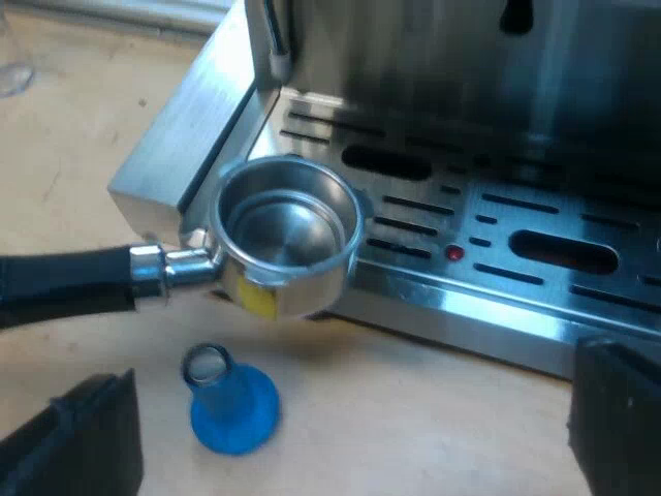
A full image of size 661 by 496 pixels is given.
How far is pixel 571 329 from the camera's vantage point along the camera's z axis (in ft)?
1.035

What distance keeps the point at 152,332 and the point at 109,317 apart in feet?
0.104

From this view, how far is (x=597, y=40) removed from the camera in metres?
0.320

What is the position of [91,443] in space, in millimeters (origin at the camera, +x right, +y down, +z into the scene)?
(-33, 25, 85)

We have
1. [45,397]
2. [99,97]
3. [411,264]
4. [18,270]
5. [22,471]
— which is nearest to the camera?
[22,471]

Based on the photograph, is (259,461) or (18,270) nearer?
(18,270)

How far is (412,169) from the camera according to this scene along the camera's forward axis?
38.3cm

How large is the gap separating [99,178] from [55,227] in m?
0.050

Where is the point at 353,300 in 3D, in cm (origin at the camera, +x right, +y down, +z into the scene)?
(0.8, 2.3, 35.1)

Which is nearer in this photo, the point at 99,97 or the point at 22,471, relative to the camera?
the point at 22,471

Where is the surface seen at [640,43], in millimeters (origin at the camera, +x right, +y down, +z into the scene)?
(148, -106, 313)

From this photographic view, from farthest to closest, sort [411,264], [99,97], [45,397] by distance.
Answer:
[99,97] > [45,397] > [411,264]

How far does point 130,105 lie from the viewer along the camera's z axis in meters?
0.514

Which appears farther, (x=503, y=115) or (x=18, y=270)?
(x=503, y=115)

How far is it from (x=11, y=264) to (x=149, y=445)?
15.8cm

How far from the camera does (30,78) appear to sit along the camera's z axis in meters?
0.541

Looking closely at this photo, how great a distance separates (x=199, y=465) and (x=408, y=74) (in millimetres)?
254

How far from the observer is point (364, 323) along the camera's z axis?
38.8 centimetres

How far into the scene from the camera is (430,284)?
33.6 centimetres

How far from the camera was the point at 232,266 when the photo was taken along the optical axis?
0.235m

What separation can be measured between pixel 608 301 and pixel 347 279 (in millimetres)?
150

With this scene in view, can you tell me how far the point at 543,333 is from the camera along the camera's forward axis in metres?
0.318

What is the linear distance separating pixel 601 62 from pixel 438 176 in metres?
0.103
